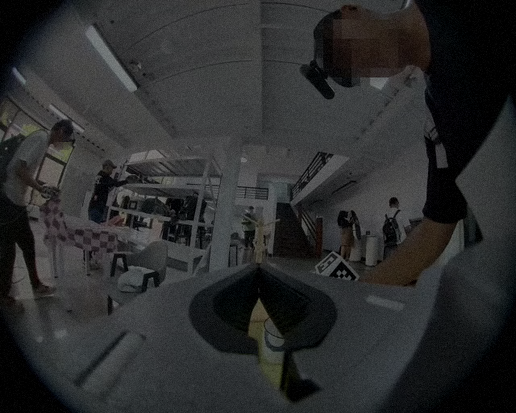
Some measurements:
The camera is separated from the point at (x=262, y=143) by 7.6 feet.
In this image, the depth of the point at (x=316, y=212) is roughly 18.8 feet.
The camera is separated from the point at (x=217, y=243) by 5.5 feet.
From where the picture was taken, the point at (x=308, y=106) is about 5.3 feet away.
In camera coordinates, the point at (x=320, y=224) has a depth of 12.7 feet.
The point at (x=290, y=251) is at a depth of 13.6 feet.
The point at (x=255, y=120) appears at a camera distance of 6.8 feet.
